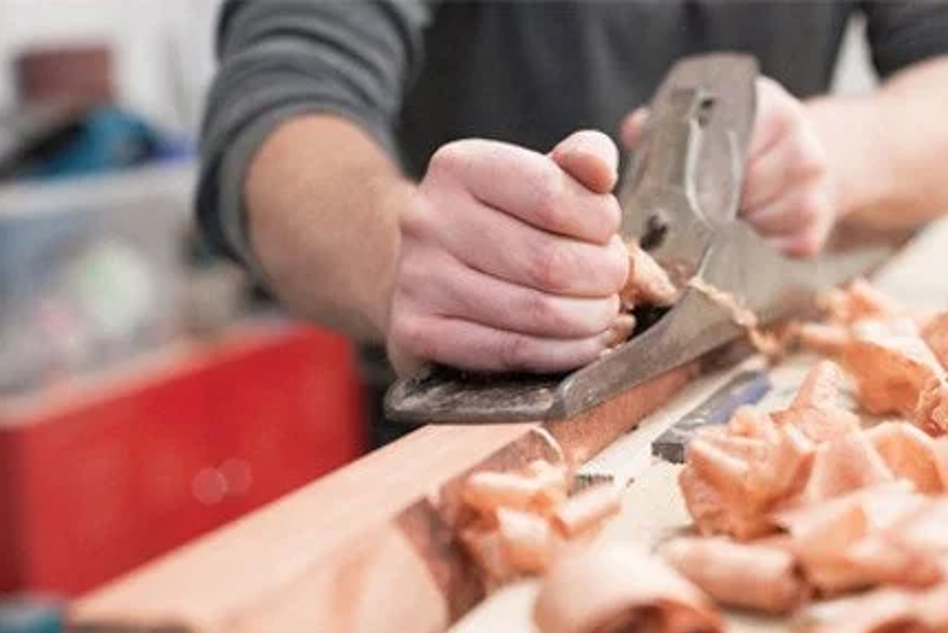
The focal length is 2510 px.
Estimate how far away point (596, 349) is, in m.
0.92
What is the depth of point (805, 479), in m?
0.81
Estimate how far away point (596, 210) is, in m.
0.90
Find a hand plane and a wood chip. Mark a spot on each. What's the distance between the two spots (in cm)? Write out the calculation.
Hand plane: at (682, 243), depth: about 100.2 cm
Wood chip: at (627, 618), depth: about 71.6 cm
Gap across the image: about 12.4 cm
Depth gap = 100.2 - 71.6 = 28.6 cm
Straight-line distance = sqrt(gap across the image^2 + depth gap^2) = sqrt(12.4^2 + 28.6^2) = 31.2 cm
